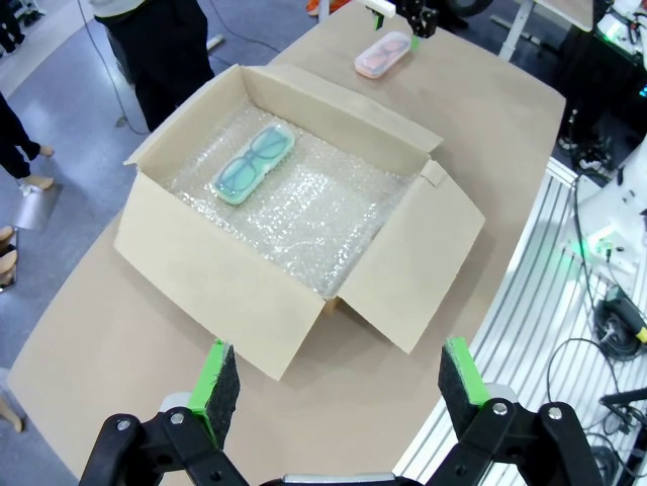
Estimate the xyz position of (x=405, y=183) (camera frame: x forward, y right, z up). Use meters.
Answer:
(0.553, 0.127, 0.101)

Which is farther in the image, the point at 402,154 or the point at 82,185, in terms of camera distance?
the point at 82,185

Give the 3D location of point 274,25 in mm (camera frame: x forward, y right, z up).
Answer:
(2139, -331, 1497)

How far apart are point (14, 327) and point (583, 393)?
2.30m

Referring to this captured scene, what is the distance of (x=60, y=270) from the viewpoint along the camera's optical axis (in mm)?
1513

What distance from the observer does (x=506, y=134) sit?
25.27 inches

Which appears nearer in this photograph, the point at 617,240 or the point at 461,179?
the point at 461,179

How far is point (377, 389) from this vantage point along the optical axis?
474 millimetres

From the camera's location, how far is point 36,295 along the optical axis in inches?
57.67

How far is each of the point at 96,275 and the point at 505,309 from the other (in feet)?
2.49

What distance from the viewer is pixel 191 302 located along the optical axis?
0.47 metres

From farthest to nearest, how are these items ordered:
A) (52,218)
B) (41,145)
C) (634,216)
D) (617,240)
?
(41,145) > (52,218) > (617,240) > (634,216)

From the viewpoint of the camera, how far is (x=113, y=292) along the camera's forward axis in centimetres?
52.0

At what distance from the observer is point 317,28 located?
0.76 meters

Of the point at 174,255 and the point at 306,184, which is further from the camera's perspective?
the point at 306,184

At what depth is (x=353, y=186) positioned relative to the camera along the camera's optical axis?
1.908 ft

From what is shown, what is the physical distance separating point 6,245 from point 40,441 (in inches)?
42.75

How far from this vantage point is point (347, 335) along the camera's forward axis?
1.648 feet

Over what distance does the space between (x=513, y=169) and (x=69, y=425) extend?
0.89 meters

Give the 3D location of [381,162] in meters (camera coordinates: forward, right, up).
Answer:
(0.578, 0.094, 0.140)

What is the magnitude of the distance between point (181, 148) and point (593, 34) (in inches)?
68.58

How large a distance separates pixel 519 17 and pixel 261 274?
1724 millimetres

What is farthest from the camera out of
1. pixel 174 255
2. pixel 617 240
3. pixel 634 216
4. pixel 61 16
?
pixel 61 16
